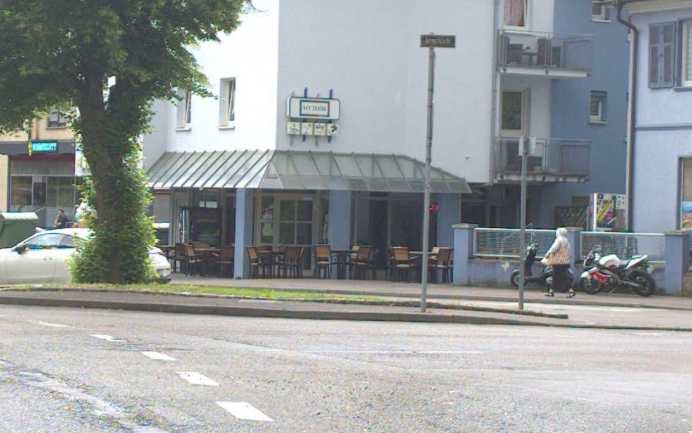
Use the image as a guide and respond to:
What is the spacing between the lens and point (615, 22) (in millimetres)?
61576

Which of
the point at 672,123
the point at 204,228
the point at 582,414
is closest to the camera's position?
the point at 582,414

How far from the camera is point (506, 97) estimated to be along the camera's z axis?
192 feet

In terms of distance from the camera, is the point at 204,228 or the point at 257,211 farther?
the point at 204,228

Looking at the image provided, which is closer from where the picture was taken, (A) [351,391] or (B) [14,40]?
(A) [351,391]

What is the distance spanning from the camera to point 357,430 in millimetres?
15137

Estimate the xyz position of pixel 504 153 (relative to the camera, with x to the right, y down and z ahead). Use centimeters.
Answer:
(427, -168, 5862)

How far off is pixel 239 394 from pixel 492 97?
1632 inches

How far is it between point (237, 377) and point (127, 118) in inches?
792

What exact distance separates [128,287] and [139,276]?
1.84 metres

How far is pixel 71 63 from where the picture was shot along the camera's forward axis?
1466 inches

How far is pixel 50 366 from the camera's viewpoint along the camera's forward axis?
20.0 metres

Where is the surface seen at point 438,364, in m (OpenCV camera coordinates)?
(0.97, 1.54, 22.80)

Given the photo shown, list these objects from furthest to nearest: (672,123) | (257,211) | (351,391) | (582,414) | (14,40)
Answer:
1. (257,211)
2. (672,123)
3. (14,40)
4. (351,391)
5. (582,414)

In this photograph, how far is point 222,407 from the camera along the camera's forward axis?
648 inches

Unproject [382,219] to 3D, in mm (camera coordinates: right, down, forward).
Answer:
(1111, 104, 65851)

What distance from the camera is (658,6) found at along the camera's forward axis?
54.8m

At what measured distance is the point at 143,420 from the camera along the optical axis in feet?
50.2

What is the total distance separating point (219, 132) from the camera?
198 feet

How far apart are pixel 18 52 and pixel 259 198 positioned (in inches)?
825

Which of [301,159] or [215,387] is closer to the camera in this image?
[215,387]

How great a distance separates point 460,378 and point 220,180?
38.7 meters

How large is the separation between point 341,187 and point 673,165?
10559mm
